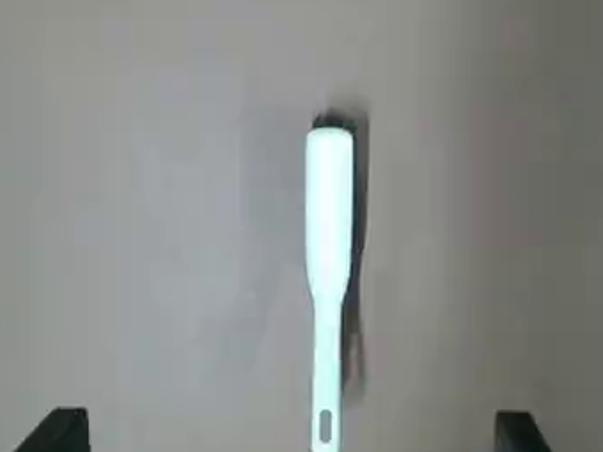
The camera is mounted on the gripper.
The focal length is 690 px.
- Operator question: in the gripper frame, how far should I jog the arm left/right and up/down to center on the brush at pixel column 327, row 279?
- left: 4 millimeters, then down: 70 millimeters
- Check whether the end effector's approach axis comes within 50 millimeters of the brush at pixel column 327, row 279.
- no
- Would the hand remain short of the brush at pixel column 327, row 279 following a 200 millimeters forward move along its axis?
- yes
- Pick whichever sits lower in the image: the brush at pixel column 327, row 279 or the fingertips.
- the fingertips
